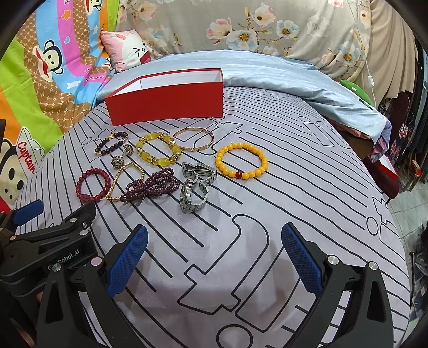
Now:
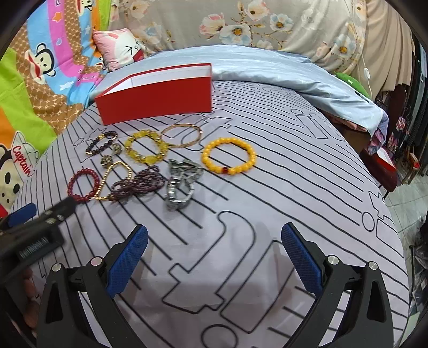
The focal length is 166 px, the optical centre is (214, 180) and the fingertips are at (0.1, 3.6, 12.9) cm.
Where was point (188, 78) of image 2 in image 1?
[200, 83]
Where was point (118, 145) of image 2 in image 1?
[130, 146]
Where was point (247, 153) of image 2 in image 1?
[259, 158]
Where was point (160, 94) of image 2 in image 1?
[171, 98]
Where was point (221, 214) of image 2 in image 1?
[236, 217]
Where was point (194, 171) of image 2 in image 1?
[209, 175]
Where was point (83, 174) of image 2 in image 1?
[92, 174]
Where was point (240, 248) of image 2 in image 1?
[255, 250]
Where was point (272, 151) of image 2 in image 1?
[282, 157]
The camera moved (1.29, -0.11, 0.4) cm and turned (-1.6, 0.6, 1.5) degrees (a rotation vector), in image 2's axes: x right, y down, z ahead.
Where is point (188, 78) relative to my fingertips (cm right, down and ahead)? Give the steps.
In image 1: (200, 83)
Lens distortion: too large to triangulate
Depth ≈ 22.6 cm
Right of the camera ≈ -4.1 cm
Down from the camera ≈ -16.1 cm
From the fingertips = (right, down, depth) - fingertips = (-4.1, -16.1, 22.6) - (0.1, 3.6, 12.9) = (-4.2, -19.7, 9.7) cm
If I closed now, would that point be between the fingertips? no
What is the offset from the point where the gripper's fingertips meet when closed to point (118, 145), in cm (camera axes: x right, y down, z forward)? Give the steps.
In image 1: (130, 146)
Lens distortion: too large to triangulate
Depth ≈ 20.9 cm
Right of the camera ≈ -14.0 cm
Down from the camera ≈ -5.0 cm
From the fingertips = (right, down, depth) - fingertips = (-14.0, -5.0, 20.9) - (0.1, 3.6, 12.9) = (-14.1, -8.6, 8.0) cm
If I closed now, would that point be between the fingertips? no
